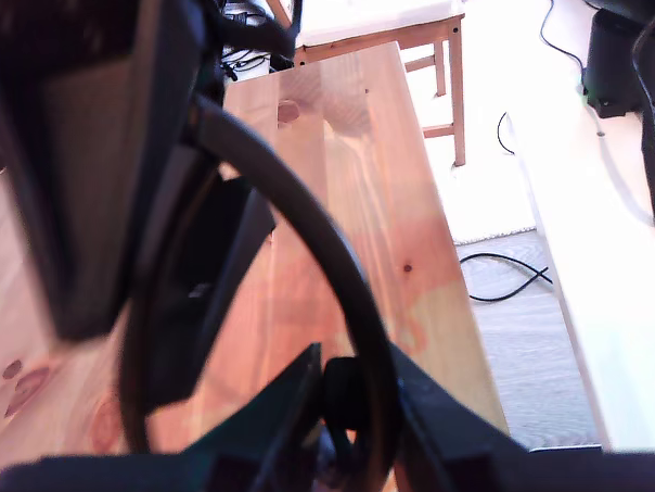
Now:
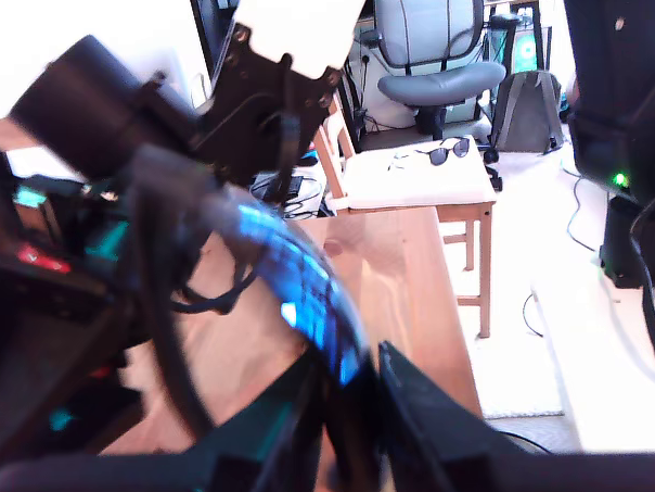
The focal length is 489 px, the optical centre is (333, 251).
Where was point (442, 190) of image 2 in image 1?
[405, 8]
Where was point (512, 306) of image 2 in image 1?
[486, 128]
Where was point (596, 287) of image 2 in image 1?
[581, 117]
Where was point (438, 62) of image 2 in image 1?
out of view
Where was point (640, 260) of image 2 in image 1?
[630, 83]
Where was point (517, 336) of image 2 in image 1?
[493, 159]
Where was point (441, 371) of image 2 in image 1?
[418, 239]
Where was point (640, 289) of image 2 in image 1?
[628, 117]
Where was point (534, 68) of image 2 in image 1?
out of view
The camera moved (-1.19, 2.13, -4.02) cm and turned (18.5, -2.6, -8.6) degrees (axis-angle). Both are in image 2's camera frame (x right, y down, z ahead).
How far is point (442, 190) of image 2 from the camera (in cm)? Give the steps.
In image 1: (405, 8)
Lens distortion: small
With the camera's turn undone = (405, 8) rotated by (-18.5, 2.6, 8.6) degrees = (442, 195)
Disparity in y = 195 - 190 = 5 px, too small to triangulate
Depth ≈ 123.1 cm
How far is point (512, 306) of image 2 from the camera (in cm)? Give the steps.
In image 1: (486, 128)
Lens distortion: small
With the camera's turn undone = (486, 128) rotated by (-18.5, 2.6, 8.6) degrees = (512, 313)
Disparity in y = 313 - 306 = 7 px, too small to triangulate
Depth ≈ 160.3 cm
